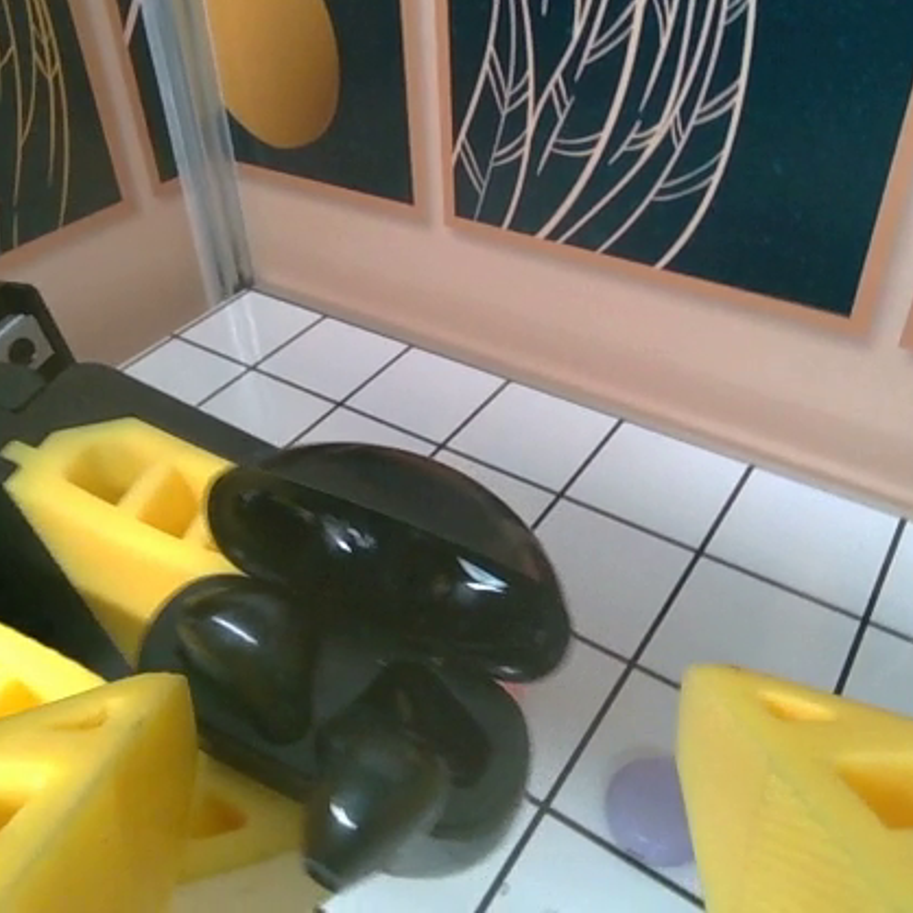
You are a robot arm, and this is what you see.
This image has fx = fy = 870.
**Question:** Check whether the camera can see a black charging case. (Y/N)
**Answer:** Y

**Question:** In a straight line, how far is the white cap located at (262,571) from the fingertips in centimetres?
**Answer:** Not in view

